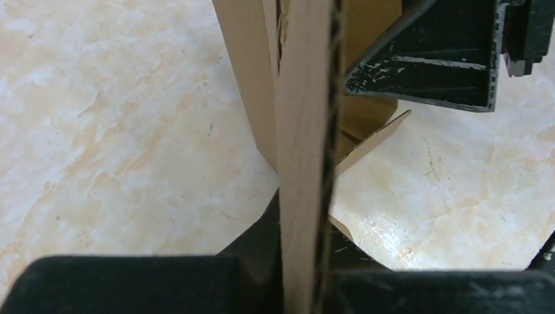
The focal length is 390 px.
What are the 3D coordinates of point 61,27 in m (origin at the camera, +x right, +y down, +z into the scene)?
(-0.184, -0.112, 0.332)

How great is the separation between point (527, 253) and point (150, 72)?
318 mm

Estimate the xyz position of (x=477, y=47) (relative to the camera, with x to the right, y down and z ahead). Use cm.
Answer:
(9.1, -5.0, 16.9)

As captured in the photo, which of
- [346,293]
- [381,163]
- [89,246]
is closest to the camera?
[346,293]

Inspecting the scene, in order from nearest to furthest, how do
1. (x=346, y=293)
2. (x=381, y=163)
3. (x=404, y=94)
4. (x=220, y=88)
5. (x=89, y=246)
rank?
(x=346, y=293)
(x=404, y=94)
(x=89, y=246)
(x=381, y=163)
(x=220, y=88)

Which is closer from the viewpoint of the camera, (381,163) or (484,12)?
(484,12)

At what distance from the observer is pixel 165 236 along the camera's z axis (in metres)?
0.27

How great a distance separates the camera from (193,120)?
0.30 metres

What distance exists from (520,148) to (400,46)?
0.18m

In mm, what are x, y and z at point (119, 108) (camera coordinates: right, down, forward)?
(-122, -38, 303)

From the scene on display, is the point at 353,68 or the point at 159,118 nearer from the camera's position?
the point at 353,68

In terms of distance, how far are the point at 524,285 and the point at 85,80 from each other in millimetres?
338

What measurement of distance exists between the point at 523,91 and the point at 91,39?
37.2 cm

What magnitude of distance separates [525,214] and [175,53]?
11.91 inches

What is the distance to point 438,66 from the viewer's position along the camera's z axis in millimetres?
182

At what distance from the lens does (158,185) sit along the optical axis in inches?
11.03

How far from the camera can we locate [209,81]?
1.032ft

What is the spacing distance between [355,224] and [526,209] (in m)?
0.13

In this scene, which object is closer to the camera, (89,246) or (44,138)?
(89,246)

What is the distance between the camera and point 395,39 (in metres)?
0.18

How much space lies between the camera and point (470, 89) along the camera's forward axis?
182 millimetres

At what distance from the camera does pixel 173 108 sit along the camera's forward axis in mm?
304

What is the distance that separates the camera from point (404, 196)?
0.28 metres
